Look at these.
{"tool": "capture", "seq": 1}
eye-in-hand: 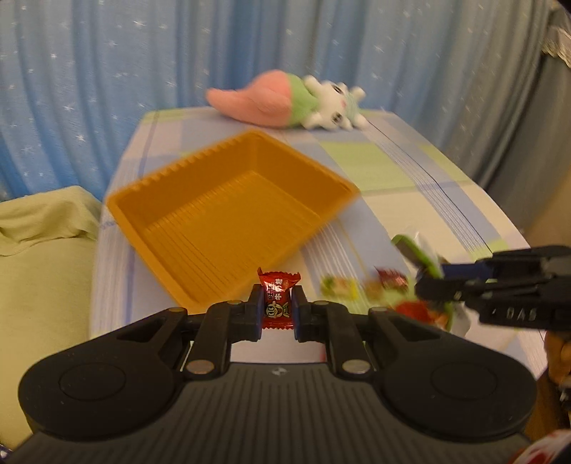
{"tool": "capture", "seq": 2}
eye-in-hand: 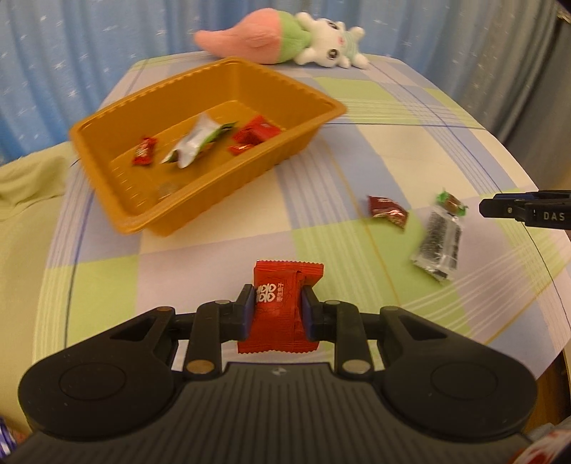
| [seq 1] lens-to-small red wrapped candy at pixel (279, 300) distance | 14 centimeters |
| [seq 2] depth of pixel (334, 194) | 29 centimeters |
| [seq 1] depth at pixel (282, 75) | 53 centimeters |
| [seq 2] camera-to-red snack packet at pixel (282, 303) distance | 14 centimeters |
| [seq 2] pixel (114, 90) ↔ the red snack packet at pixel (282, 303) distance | 56 centimeters |
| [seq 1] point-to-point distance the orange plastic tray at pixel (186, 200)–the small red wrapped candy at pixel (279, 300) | 28 centimeters |
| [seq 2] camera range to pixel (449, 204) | 28 centimeters |
